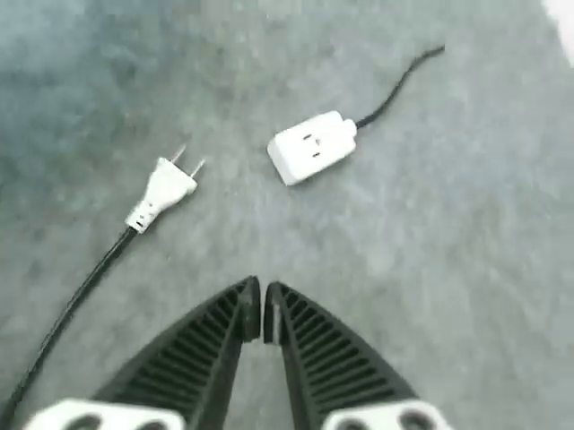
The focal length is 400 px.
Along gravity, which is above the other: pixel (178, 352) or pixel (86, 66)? pixel (178, 352)
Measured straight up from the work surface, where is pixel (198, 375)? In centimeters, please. 13.4
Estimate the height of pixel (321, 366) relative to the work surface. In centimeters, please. 14.1
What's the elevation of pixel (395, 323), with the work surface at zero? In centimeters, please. 0.0
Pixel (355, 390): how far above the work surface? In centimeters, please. 14.8
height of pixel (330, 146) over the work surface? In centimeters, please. 1.5
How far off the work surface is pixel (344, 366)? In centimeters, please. 14.3
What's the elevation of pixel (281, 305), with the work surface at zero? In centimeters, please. 11.6
